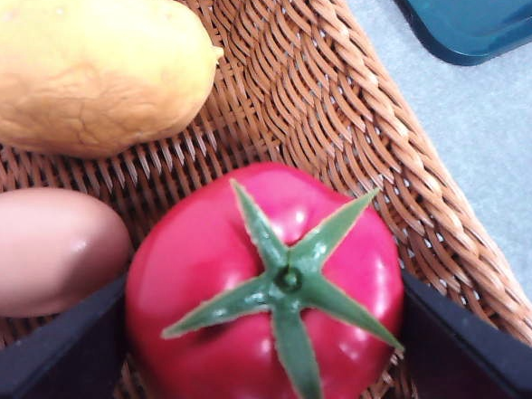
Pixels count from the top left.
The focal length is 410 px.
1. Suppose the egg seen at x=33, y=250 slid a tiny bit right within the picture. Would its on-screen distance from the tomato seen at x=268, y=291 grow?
no
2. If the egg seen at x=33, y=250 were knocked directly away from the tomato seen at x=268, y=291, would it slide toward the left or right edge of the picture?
left
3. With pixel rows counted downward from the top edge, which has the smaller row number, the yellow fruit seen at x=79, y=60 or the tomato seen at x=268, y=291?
the yellow fruit
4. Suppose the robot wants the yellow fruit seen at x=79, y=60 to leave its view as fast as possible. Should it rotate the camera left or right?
right
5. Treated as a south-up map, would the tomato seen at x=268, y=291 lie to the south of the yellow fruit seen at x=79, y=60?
no
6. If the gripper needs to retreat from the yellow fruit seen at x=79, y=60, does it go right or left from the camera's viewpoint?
right
